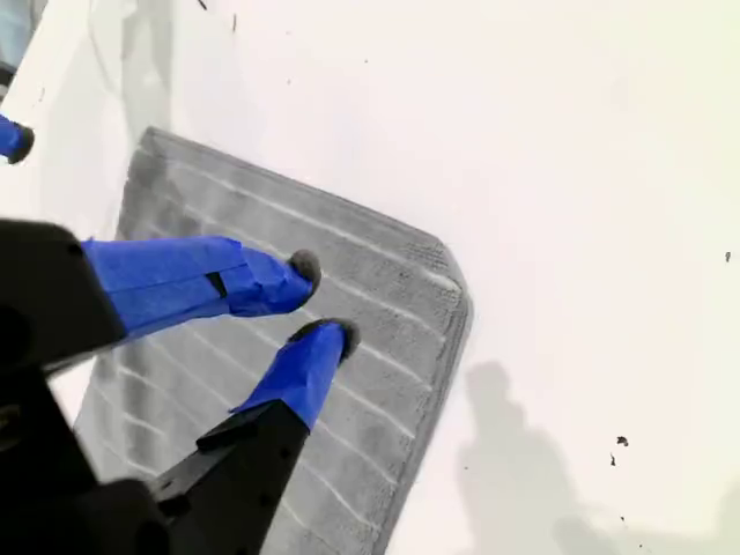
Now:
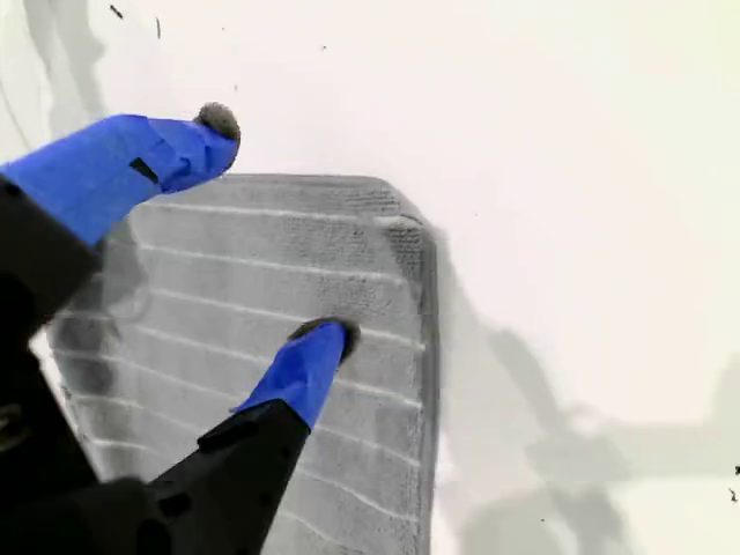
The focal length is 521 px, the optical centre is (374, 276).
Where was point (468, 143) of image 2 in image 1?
[469, 160]
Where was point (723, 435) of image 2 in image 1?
[623, 419]
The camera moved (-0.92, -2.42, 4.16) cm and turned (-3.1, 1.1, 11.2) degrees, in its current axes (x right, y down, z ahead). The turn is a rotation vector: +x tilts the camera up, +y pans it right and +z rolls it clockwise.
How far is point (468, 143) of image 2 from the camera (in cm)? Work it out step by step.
Same point in image 1: (469, 160)
Lens distortion: small
Without the rotation = (469, 160) rotated by (3.1, -1.1, -11.2) degrees = (433, 115)
Shift in x = 433 - 468 = -35 px
Pixels from centre = 433 - 374 = 59 px
Depth = (focal length · move right - pixels from centre · move ahead) / shift = (521 · (-0.92) - 59 · 4.16) / (-35) = (-479.32 - 245.44) / (-35) = -724.76 / (-35) = 20.7 cm
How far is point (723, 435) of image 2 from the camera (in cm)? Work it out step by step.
Same point in image 1: (623, 419)
Lens distortion: small
Without the rotation = (623, 419) rotated by (3.1, -1.1, -11.2) degrees = (628, 339)
Shift in y = 339 - 435 = -96 px
Pixels from centre = 339 - 276 = 63 px
Depth = (focal length · move down - pixels from centre · move ahead) / shift = (521 · (-2.42) - 63 · 4.16) / (-96) = (-1260.82 - 262.08) / (-96) = -1522.9 / (-96) = 15.9 cm
